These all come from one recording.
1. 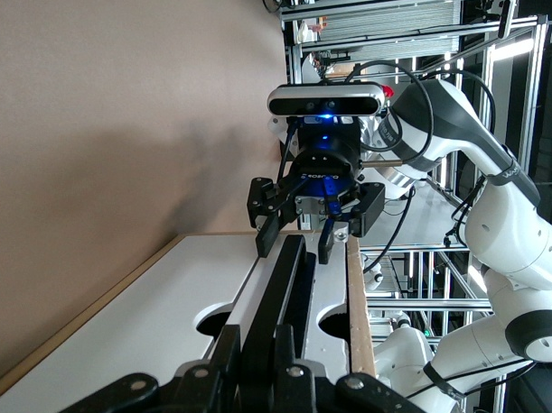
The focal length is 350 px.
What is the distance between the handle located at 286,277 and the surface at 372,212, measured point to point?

about 16.7 cm

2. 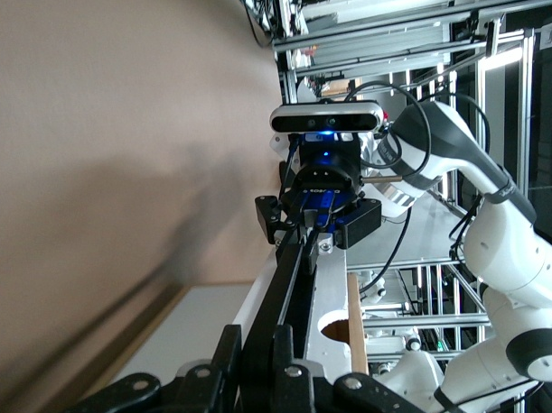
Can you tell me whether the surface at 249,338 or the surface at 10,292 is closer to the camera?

the surface at 249,338

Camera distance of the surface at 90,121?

about 30.1 cm

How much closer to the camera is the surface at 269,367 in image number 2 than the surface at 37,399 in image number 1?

4.2 cm

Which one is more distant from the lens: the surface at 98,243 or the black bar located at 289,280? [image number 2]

the surface at 98,243

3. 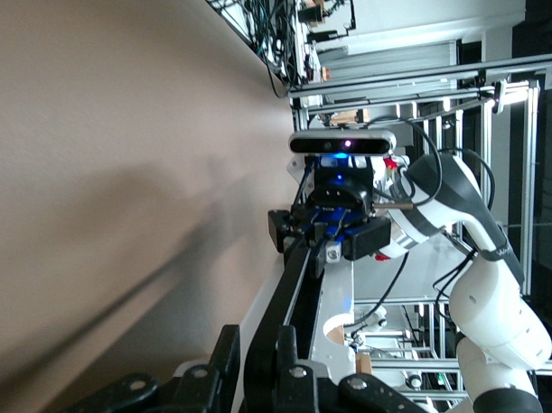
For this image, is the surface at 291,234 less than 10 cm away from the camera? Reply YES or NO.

NO

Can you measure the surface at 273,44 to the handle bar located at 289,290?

about 94.4 cm

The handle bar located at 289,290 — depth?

about 19.8 cm

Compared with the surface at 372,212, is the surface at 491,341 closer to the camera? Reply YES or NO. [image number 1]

NO

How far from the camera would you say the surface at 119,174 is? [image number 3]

about 31.1 cm

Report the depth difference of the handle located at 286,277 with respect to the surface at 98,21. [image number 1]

about -9.3 cm

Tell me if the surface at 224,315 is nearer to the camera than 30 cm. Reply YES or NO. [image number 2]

NO

